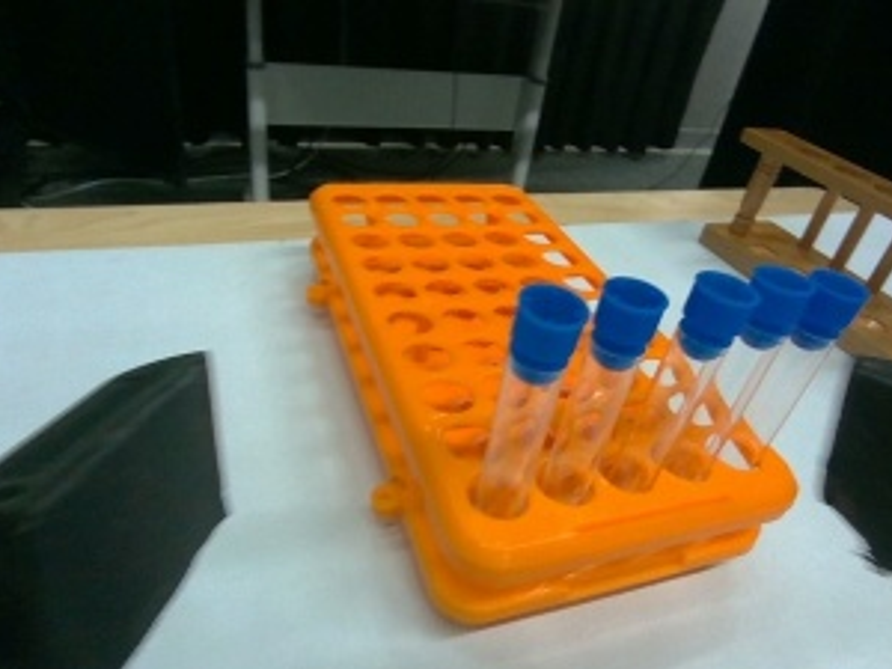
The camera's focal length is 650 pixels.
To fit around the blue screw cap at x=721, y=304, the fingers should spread 1.5 cm.
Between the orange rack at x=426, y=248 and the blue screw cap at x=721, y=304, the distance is 17.3 cm.
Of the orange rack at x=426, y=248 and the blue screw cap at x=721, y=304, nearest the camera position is the blue screw cap.
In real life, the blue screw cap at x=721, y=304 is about 2.2 cm long.
